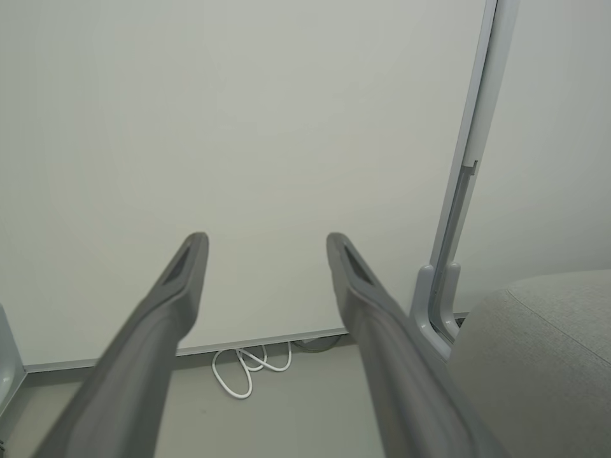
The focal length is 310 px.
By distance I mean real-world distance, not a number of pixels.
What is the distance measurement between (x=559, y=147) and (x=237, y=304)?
2.865 feet

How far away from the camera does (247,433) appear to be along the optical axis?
0.62 metres

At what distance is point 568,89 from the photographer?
74.2 centimetres

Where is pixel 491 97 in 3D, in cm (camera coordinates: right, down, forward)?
(40.5, -28.9, 69.6)

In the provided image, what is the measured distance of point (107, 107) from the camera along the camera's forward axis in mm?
485

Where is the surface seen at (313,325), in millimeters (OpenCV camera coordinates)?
(20, 239, 789)

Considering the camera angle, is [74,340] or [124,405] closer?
[124,405]

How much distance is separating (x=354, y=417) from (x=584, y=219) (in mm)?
854

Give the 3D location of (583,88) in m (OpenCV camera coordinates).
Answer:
(0.659, -0.334, 0.753)

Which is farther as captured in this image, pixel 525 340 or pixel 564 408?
pixel 525 340

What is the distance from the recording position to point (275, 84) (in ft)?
1.81

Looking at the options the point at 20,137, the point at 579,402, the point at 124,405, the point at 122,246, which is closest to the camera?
the point at 124,405

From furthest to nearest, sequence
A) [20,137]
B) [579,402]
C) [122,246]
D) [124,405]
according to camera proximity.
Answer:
[122,246]
[20,137]
[579,402]
[124,405]

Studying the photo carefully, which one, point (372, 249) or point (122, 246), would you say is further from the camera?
point (372, 249)

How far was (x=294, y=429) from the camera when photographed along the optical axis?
2.102 feet

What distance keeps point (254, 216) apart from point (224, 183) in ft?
0.30

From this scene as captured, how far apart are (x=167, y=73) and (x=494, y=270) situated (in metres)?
0.94

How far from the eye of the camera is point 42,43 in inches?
16.72

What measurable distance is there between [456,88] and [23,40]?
2.578 ft

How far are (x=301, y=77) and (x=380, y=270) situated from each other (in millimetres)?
479

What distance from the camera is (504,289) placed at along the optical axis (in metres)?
0.57

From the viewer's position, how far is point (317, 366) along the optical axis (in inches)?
31.51

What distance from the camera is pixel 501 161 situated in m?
0.77
